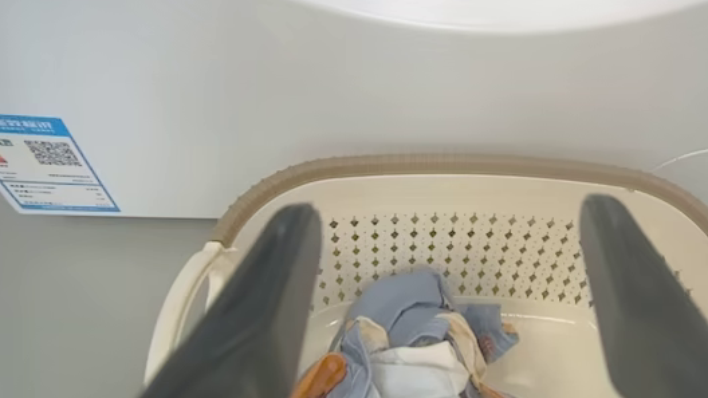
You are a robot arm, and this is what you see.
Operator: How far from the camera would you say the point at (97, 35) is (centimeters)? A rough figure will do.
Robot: Roughly 33 centimeters from the viewpoint.
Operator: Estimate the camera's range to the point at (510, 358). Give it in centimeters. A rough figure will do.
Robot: Its depth is about 45 centimeters.
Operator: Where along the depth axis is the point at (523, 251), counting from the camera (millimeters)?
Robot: 429 millimeters from the camera.
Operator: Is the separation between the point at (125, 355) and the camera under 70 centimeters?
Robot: Yes.
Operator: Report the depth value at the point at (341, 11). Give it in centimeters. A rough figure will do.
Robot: The camera is 31 centimeters from the point at (341, 11).
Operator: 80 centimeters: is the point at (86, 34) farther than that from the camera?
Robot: No.
